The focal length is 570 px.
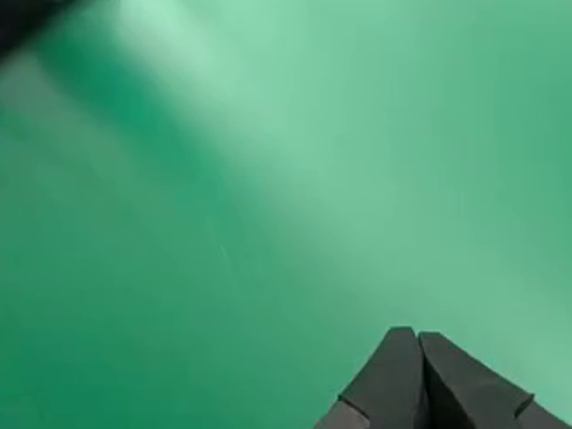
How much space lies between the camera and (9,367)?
0.304 meters

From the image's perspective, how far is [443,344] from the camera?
91mm

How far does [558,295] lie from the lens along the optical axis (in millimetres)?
165

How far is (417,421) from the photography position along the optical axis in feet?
0.233

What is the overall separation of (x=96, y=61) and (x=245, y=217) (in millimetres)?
341

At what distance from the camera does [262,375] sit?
0.210 meters

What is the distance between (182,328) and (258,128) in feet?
0.417

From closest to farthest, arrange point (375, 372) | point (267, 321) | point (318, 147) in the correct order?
point (375, 372) < point (267, 321) < point (318, 147)

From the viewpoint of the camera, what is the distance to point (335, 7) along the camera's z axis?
14.71 inches

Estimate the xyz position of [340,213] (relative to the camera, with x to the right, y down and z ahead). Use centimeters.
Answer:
(2.4, 0.0, 24.4)

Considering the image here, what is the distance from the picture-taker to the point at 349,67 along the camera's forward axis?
318 millimetres

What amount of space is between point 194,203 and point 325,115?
0.273ft

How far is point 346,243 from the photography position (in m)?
0.231

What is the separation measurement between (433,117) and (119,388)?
0.594 feet

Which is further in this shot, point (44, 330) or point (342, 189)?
point (44, 330)

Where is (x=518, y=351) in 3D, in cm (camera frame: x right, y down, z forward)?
(7.0, 4.1, 16.1)

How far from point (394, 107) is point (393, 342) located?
19.5cm

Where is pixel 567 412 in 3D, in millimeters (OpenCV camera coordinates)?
(77, 54, 142)

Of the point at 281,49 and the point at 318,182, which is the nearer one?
the point at 318,182

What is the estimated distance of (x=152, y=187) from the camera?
0.346 metres

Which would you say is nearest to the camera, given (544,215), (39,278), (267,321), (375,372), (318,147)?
(375,372)

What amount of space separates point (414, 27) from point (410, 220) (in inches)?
5.57

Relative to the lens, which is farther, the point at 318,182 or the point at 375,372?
the point at 318,182
